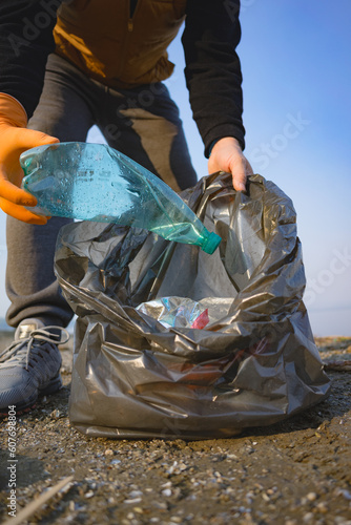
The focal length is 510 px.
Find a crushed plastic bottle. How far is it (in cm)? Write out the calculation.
Position in the image: (108, 192)
Opposite edges: (20, 159), (220, 238)
Span in pixels = sqrt((220 - 20)**2 + (238 - 159)**2) = 215 px
Actual span ~ 32.9 cm
Distance = focal length * actual span / span in pixels = 510 * 32.9 / 215 = 78.0 cm
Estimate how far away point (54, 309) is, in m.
0.852
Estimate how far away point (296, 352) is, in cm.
62.4
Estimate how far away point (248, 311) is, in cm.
58.5
